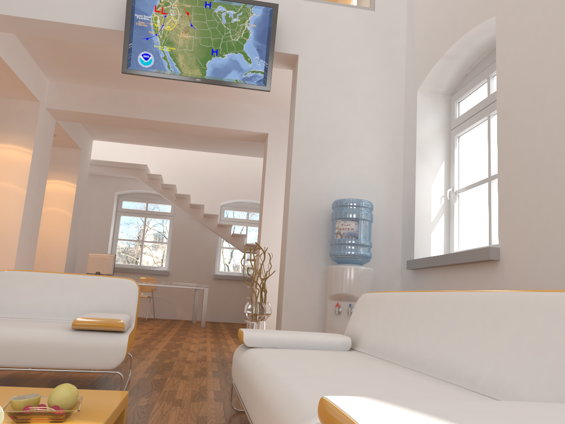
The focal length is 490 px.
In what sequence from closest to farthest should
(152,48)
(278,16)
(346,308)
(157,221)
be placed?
(346,308), (152,48), (278,16), (157,221)

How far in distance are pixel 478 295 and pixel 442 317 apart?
19 cm

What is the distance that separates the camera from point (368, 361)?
194 centimetres

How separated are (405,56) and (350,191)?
1578 millimetres

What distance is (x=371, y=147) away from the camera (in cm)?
484

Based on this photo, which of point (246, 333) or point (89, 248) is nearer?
point (246, 333)

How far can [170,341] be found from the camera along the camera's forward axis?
5830 mm

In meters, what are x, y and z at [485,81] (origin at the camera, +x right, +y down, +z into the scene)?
(1.72, -1.10, 4.16)

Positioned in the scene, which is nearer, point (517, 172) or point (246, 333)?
point (246, 333)

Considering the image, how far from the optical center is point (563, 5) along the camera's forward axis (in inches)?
107

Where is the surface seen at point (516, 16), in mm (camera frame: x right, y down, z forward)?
(1511, -1261, 3156)

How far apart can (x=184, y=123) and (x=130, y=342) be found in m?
4.76

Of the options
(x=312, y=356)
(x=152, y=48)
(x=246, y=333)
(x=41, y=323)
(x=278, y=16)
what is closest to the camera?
(x=312, y=356)

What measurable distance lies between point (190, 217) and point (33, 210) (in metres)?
4.32

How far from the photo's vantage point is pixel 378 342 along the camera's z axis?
2159 mm

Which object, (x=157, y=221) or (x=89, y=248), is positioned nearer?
(x=89, y=248)

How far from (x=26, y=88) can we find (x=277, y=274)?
407 centimetres

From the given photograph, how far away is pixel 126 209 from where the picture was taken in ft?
36.0

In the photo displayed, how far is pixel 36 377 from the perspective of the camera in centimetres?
309

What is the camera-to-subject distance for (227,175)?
437 inches

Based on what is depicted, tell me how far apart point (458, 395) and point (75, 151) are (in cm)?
873

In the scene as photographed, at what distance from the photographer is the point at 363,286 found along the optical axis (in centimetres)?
414

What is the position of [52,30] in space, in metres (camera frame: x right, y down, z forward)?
(-2.23, -1.75, 4.74)
